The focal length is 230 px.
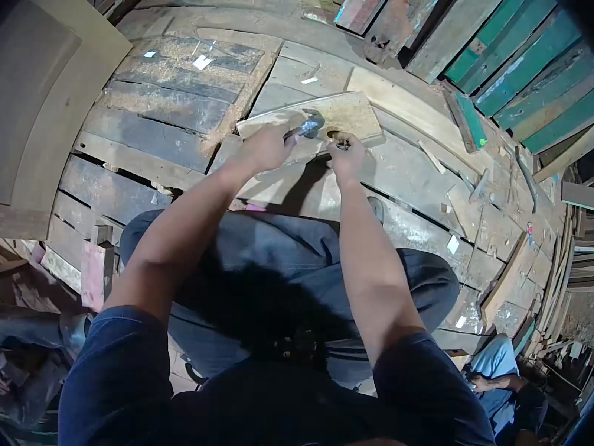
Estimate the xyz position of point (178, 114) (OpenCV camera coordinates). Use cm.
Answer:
(-32.7, -30.5, 52.4)

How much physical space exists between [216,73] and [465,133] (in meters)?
0.813

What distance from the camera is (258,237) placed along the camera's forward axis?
0.411 m

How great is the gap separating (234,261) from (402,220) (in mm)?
471

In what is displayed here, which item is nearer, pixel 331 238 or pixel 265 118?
pixel 331 238

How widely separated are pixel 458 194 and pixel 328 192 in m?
0.460

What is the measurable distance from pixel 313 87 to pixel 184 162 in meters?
0.406

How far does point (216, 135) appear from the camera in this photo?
0.540 m

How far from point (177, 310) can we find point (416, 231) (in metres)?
0.633

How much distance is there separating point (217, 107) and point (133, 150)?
0.895 feet

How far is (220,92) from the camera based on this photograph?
0.531 meters

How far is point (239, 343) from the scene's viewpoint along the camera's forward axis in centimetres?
35.5

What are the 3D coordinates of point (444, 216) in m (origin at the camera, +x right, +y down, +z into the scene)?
(0.473, -0.023, 0.622)

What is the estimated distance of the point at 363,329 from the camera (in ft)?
0.881

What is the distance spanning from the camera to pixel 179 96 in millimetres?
518

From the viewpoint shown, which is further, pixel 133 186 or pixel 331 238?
pixel 133 186

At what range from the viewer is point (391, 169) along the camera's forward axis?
1.960ft

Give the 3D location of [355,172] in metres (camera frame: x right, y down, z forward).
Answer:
(0.115, -0.099, 0.434)

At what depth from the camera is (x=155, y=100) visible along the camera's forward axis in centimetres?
50.6

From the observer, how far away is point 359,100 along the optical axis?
0.520 metres
